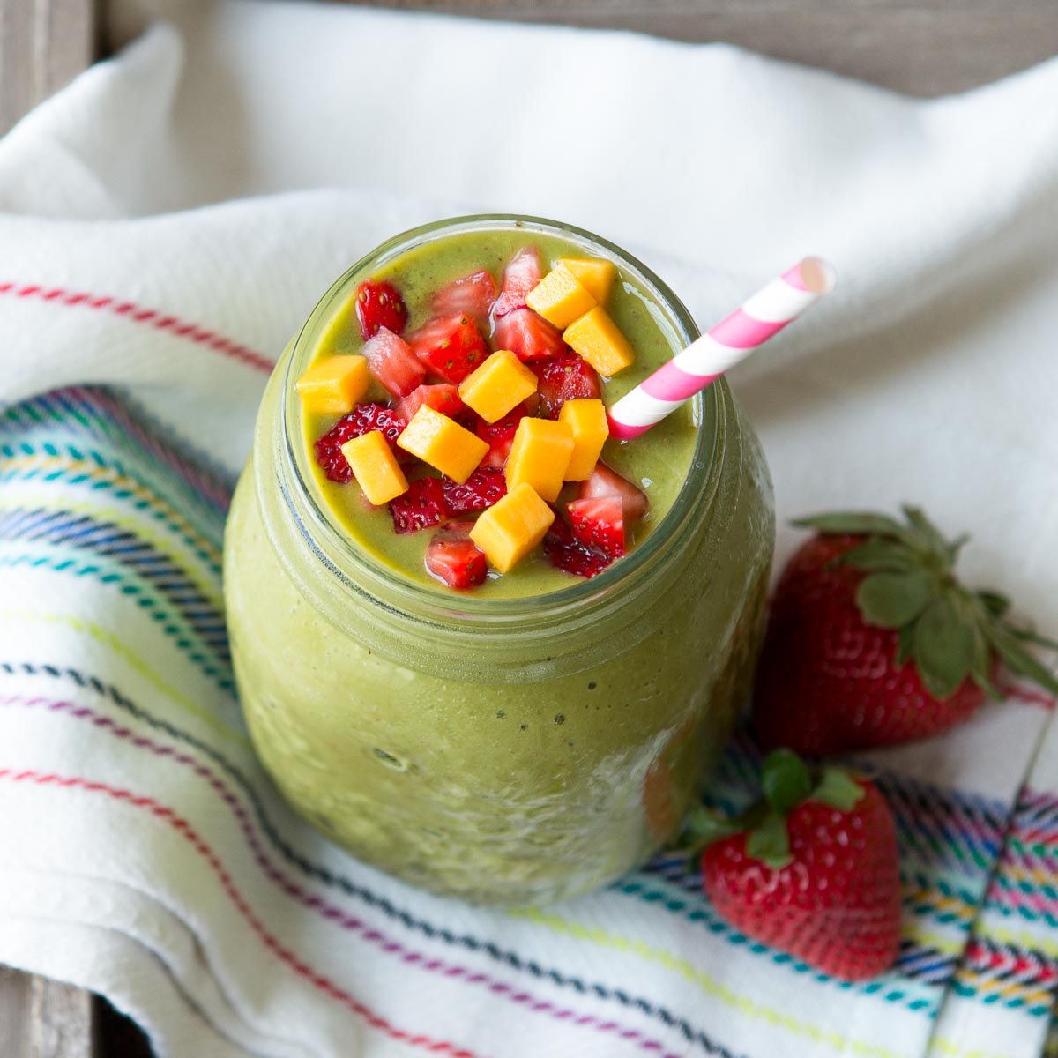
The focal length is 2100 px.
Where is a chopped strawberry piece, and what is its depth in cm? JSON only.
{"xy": [351, 430], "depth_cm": 33.3}
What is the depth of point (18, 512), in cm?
41.1
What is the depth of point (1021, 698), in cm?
45.1
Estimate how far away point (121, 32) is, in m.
0.467
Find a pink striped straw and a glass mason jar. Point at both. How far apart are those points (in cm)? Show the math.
Pink striped straw: at (721, 348), depth ≈ 30.3 cm
Glass mason jar: at (494, 677), depth ≈ 33.2 cm
Difference across the image ≈ 6.0 cm
Depth difference = 33.2 − 30.3 = 2.9 cm
Distance = √(difference across the image² + depth difference²) = √(6.0² + 2.9²) = 6.7 cm
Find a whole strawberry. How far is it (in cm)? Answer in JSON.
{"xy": [811, 869], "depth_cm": 41.1}
